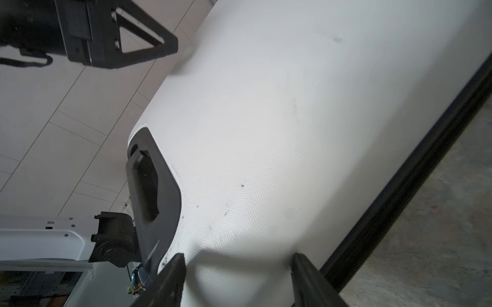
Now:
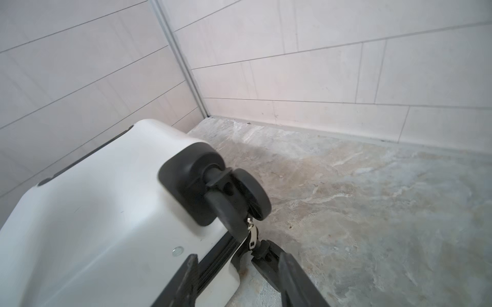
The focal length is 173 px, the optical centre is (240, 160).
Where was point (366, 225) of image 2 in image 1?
out of view
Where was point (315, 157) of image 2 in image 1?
out of view
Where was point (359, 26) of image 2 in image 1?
out of view
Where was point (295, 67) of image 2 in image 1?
out of view
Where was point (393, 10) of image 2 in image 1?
out of view
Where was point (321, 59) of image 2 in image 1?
out of view
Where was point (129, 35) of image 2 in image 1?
out of view
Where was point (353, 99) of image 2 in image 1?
out of view
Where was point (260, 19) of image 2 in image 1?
out of view
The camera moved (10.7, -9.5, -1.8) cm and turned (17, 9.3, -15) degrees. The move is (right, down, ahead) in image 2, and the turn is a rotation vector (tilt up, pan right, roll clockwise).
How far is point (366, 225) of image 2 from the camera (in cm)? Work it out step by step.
In image 1: out of view, so can't triangulate
Depth ~ 29.5 cm
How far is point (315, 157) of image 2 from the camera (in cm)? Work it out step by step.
In image 1: out of view, so can't triangulate
Depth ~ 43.8 cm
